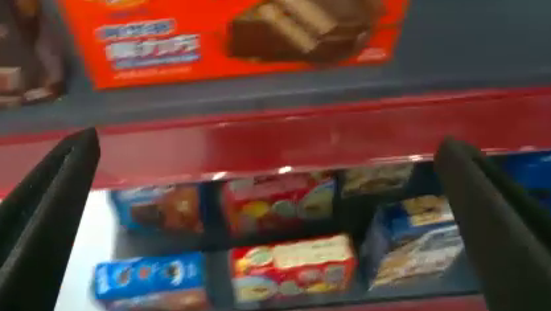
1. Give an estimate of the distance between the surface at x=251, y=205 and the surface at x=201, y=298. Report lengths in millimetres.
Approximately 111 millimetres
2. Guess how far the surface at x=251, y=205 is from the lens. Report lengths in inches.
Approximately 18.8 inches
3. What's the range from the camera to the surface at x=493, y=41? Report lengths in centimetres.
Approximately 21.8 centimetres
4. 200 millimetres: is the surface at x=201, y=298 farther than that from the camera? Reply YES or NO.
YES
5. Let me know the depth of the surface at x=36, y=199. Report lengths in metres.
Approximately 0.092 metres
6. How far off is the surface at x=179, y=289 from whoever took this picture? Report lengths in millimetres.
Approximately 415 millimetres
